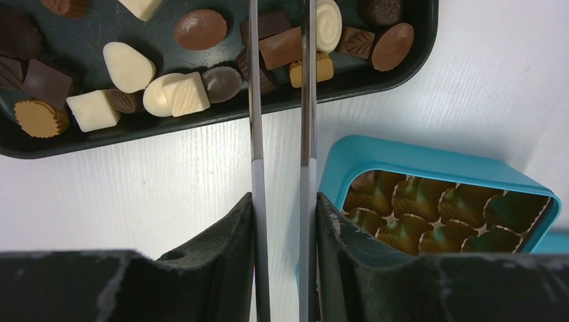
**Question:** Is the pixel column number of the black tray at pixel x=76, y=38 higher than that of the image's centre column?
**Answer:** No

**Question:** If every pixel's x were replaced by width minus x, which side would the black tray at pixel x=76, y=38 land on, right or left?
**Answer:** Right

